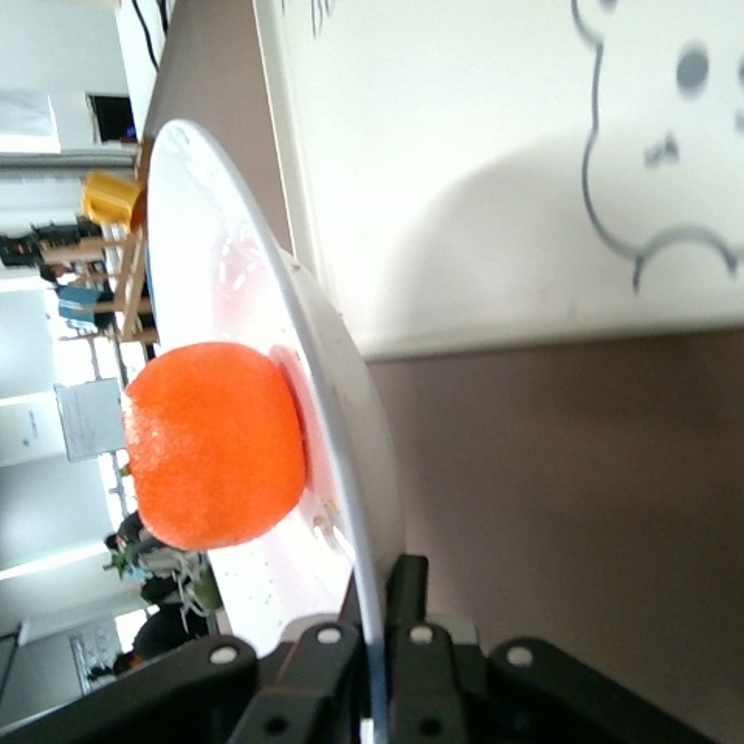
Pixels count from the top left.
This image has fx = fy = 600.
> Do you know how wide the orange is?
about 51 millimeters
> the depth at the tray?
about 184 millimeters
